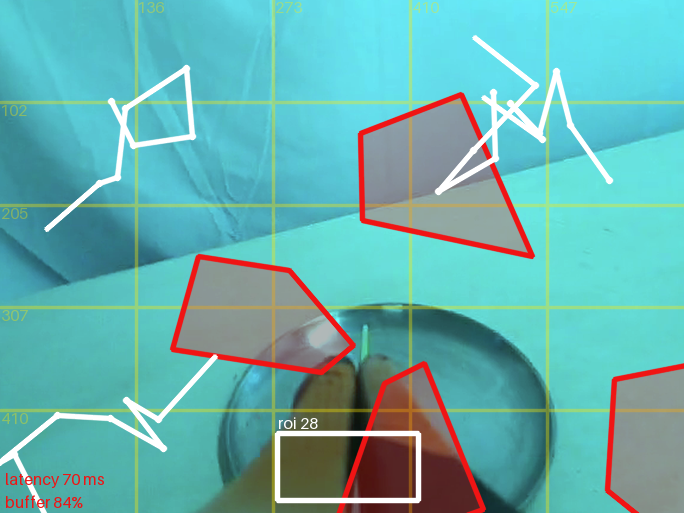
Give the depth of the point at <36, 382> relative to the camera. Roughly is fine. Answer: 56 cm
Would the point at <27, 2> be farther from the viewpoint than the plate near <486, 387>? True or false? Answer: true
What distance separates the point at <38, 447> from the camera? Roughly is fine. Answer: 49 cm
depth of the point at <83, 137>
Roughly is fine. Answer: 77 cm
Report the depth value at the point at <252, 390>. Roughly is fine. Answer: 52 cm
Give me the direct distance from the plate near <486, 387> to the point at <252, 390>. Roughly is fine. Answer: 21 cm
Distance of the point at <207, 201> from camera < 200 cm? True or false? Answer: true
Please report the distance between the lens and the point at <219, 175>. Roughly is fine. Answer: 87 cm
